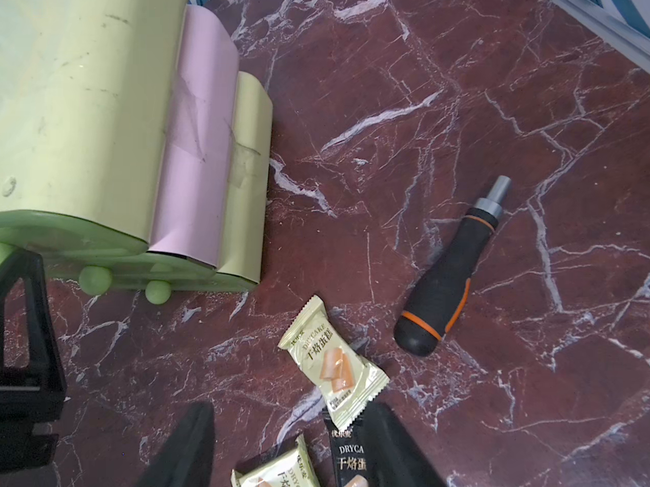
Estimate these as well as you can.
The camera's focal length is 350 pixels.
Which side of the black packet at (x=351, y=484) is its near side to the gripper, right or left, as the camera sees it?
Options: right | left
left
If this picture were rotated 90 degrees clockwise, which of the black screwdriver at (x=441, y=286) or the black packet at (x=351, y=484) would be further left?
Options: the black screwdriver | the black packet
the black packet
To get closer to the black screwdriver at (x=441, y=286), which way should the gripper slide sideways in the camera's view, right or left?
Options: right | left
right
